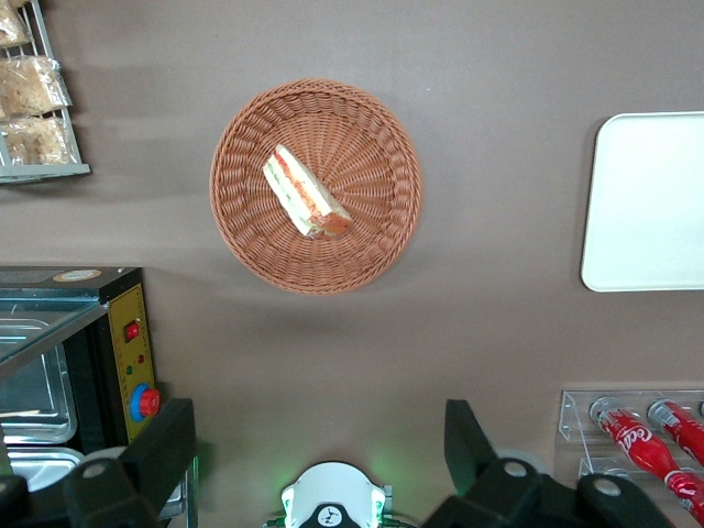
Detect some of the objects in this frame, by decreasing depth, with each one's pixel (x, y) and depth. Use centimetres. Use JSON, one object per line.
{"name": "red soda bottle", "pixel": [667, 416], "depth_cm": 69.7}
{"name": "white rectangular tray", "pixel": [645, 229], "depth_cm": 64.6}
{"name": "silver metal tray", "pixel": [36, 398], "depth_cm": 63.6}
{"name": "silver metal tray", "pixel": [42, 468], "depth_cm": 63.4}
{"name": "red soda bottle", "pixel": [637, 441], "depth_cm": 61.7}
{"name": "round wicker basket", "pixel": [356, 147], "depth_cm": 60.7}
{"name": "black toaster oven", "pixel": [77, 375], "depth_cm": 58.7}
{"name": "packaged bread", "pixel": [31, 140], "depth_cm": 57.3}
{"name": "gray wire rack", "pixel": [37, 24], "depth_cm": 57.0}
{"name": "packaged bread", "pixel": [29, 85], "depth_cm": 56.3}
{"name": "packaged bread", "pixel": [308, 204], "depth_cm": 53.8}

